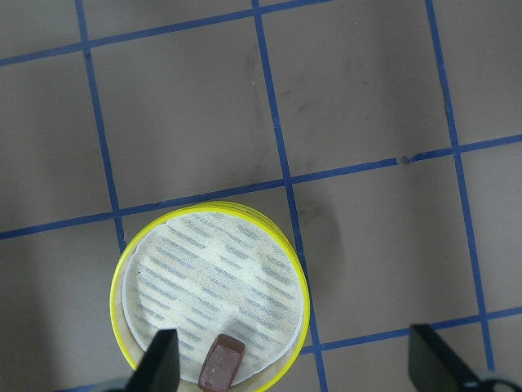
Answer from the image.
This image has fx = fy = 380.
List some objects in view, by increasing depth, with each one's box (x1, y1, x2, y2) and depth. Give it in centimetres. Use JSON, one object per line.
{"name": "brown bar", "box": [198, 334, 246, 392], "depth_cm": 41.8}
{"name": "yellow round bowl", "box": [109, 202, 310, 392], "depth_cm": 42.7}
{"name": "white striped cloth", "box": [122, 212, 303, 385], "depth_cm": 44.7}

